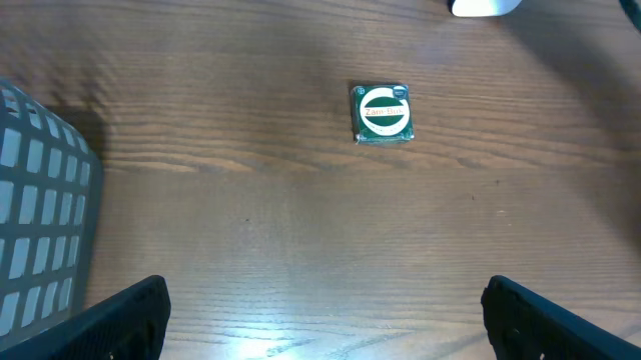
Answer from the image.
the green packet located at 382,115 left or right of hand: right
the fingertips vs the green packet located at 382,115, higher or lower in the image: lower
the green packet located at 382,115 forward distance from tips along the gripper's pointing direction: 11.3 inches
